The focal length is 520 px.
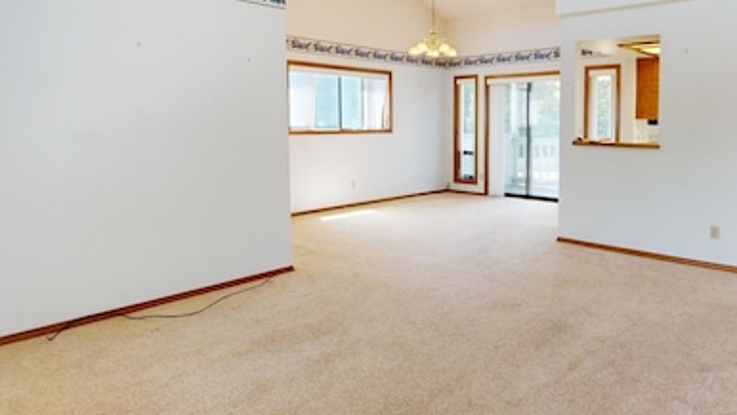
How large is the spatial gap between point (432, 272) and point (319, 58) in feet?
12.3

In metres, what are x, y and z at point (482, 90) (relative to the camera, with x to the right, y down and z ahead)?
(1.84, -1.88, 8.02)

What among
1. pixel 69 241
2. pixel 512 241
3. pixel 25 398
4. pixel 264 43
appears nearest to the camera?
pixel 25 398

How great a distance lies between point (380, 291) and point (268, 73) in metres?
1.85

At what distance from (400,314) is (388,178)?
15.4 ft

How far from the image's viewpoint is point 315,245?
527 cm

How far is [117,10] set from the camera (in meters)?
3.37

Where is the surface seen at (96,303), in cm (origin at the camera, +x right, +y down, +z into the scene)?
(-159, 55, 353)

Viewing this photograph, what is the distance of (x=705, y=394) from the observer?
215 cm

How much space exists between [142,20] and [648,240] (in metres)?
4.23

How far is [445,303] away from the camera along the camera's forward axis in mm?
3480

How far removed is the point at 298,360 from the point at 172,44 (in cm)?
222

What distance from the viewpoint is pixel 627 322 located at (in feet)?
9.75

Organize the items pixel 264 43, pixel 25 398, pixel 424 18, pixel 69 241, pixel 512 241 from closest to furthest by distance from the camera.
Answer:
1. pixel 25 398
2. pixel 69 241
3. pixel 264 43
4. pixel 512 241
5. pixel 424 18

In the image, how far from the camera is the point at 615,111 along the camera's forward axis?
263 inches

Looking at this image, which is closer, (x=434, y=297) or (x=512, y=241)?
(x=434, y=297)

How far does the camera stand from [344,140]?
730 cm

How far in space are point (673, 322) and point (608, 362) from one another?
75 centimetres

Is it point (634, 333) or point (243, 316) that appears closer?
point (634, 333)

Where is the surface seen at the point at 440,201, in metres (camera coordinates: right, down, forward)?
(1.10, -0.10, 7.69)

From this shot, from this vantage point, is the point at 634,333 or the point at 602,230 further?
the point at 602,230

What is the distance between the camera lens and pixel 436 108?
8.39m

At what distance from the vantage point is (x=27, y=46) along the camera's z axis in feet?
10.2
